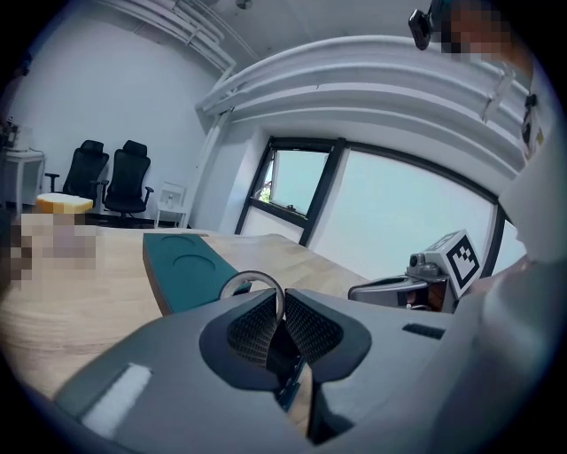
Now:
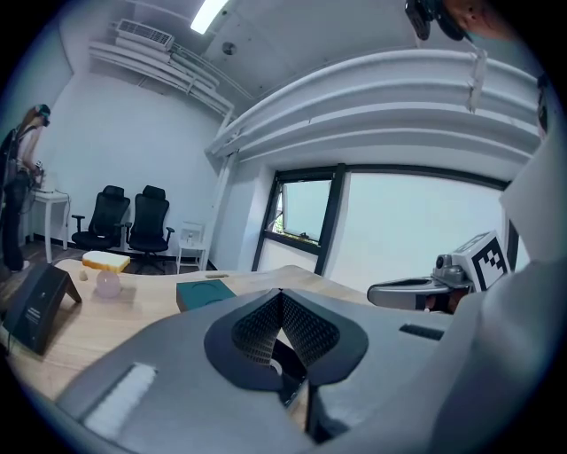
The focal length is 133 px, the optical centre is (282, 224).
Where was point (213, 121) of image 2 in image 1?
[209, 76]
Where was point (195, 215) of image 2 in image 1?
[177, 175]
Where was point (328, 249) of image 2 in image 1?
[315, 223]
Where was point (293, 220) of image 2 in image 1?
[282, 190]
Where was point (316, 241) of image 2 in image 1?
[303, 215]
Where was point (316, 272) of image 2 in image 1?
[301, 243]
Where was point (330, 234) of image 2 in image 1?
[319, 209]
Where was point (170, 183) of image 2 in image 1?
[154, 140]
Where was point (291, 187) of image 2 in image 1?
[284, 155]
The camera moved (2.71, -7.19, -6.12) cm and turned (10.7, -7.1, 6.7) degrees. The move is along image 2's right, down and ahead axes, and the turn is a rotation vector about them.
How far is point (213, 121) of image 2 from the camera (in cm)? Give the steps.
In image 1: (209, 76)
Lens distortion: too large to triangulate
Estimated depth ≈ 196.4 cm
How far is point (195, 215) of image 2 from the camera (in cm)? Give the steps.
In image 1: (177, 175)
Lens distortion: too large to triangulate
Estimated depth ≈ 211.8 cm
